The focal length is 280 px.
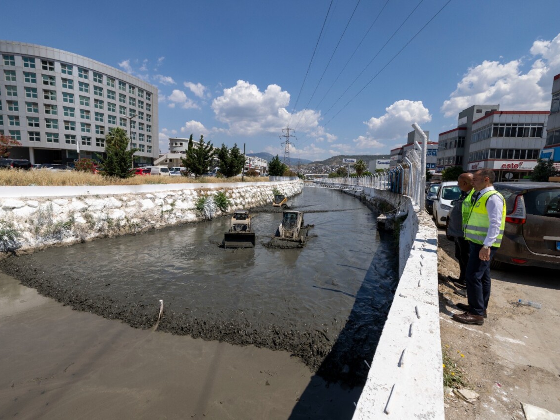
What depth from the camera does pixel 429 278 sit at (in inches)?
152

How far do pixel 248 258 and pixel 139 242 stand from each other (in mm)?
6170

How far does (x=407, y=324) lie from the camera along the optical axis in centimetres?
275

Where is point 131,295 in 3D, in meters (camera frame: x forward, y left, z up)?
(8.17, 4.50, -2.58)

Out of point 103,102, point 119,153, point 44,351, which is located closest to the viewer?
point 44,351

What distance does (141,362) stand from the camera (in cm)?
540

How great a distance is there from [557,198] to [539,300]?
1.87 m

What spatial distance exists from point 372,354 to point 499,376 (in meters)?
3.69

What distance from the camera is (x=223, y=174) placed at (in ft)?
128

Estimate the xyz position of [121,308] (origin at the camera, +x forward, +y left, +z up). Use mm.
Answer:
(7359, 4328, -2677)

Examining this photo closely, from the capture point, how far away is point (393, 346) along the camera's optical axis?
2433 mm

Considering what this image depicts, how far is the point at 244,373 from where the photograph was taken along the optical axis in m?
5.27

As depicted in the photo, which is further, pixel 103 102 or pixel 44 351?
pixel 103 102

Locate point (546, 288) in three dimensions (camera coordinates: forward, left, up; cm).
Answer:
(498, -460, -137)

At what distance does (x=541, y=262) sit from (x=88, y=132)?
62133mm

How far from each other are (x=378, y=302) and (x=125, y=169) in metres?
18.6

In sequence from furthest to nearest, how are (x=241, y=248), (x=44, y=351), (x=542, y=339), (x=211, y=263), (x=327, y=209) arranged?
(x=327, y=209), (x=241, y=248), (x=211, y=263), (x=44, y=351), (x=542, y=339)

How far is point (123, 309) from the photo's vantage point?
287 inches

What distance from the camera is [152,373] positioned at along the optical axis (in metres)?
5.15

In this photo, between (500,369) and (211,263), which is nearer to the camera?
(500,369)

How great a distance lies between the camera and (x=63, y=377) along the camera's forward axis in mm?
4955

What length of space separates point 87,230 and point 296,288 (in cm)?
1127

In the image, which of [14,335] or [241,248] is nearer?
[14,335]
